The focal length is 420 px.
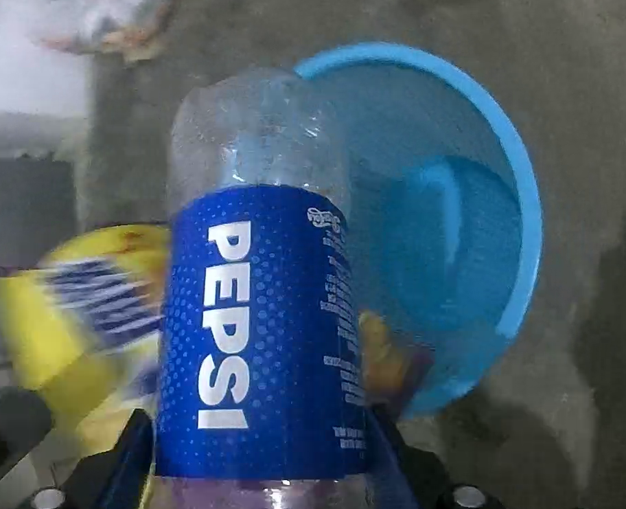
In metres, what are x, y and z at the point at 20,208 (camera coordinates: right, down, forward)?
(-0.804, -0.157, 0.974)

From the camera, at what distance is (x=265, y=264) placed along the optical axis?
0.104m

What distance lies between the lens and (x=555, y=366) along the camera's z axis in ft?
1.164

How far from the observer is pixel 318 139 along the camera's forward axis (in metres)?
0.131

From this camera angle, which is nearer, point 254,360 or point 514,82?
point 254,360

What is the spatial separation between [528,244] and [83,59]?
1338mm

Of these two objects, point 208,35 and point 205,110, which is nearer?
point 205,110

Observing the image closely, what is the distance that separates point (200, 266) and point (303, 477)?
0.189 feet

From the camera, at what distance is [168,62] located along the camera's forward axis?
2.570 ft

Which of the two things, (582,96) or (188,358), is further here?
(582,96)

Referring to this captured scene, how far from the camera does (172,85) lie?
30.30 inches

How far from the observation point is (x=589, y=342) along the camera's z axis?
1.095 ft

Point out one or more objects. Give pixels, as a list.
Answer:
- clear blue-labelled plastic Pepsi bottle [260,340]

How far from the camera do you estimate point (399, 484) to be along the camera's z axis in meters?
0.080

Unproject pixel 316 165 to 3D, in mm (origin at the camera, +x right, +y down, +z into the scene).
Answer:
(1, -26, 125)

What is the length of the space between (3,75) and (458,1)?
45.24 inches

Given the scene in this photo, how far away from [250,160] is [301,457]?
80 mm

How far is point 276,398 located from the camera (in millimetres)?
89
